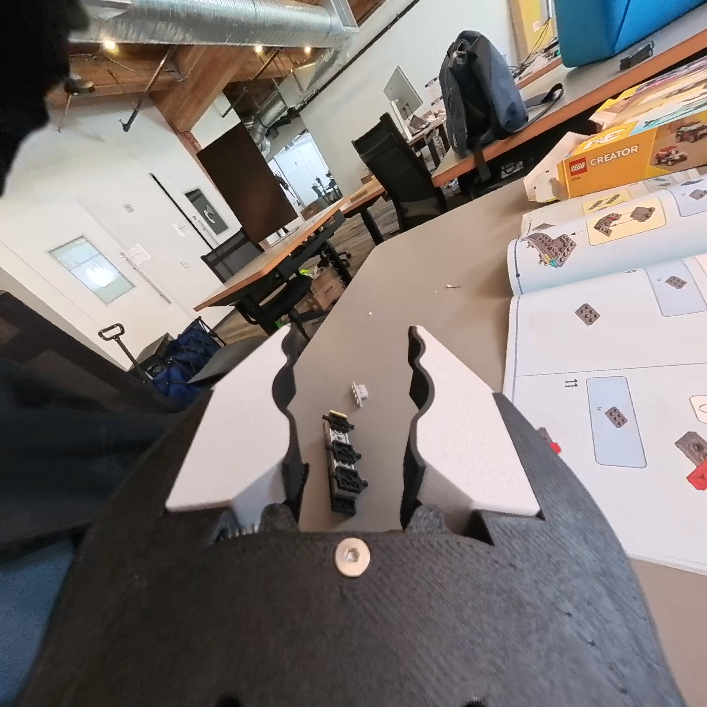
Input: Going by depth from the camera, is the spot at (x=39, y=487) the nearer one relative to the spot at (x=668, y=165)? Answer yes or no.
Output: yes
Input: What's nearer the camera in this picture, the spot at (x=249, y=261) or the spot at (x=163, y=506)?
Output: In the depth comparison of the spot at (x=249, y=261) and the spot at (x=163, y=506), the closer one is the spot at (x=163, y=506).
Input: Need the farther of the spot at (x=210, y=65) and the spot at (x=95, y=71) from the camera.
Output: Out of the spot at (x=210, y=65) and the spot at (x=95, y=71), the one further from the camera is the spot at (x=210, y=65).
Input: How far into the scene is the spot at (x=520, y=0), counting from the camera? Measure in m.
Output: The spot at (x=520, y=0) sits 4.44 m from the camera.
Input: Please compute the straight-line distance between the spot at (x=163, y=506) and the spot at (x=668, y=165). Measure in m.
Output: The distance of the spot at (x=163, y=506) from the spot at (x=668, y=165) is about 0.45 m.
